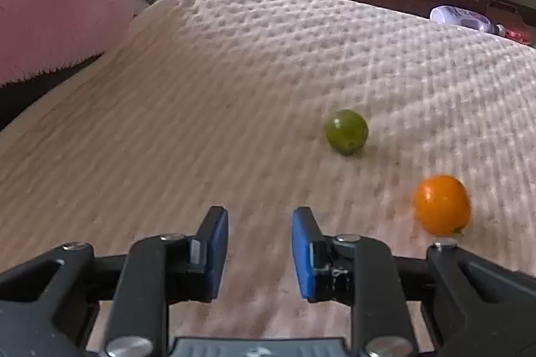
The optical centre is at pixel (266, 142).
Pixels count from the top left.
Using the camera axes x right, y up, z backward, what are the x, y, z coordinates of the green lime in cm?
[5.2, -1.0, -26.8]
